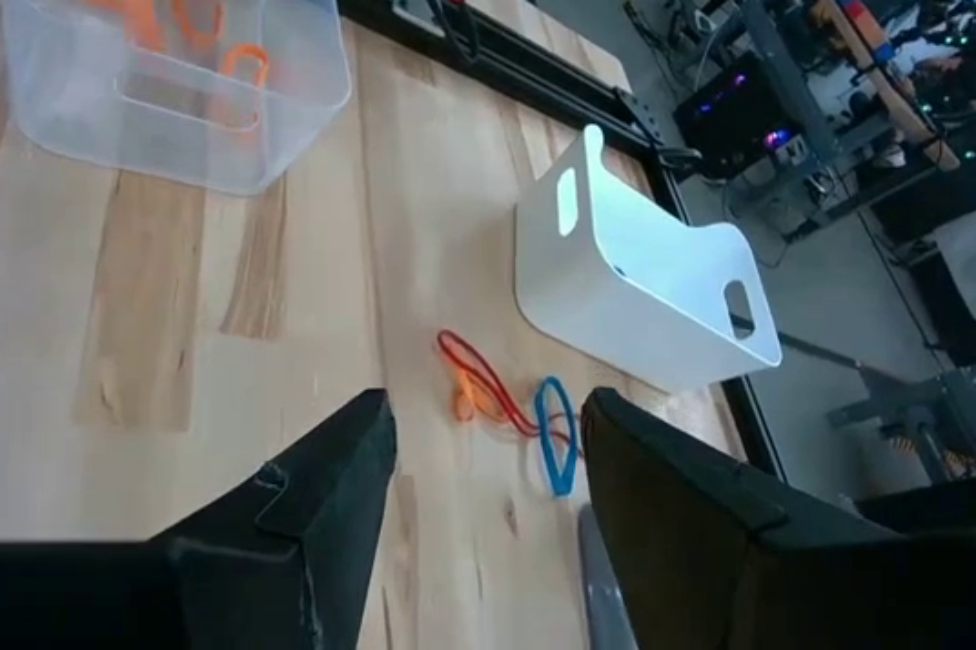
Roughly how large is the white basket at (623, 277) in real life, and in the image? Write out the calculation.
Real size ≈ 21.2 cm
Edges: (523, 195), (761, 367)
Size in the image = sqrt((761 - 523)^2 + (367 - 195)^2) = 294 px
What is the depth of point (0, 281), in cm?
23.3
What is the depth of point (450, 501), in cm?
30.9
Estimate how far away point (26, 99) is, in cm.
24.5
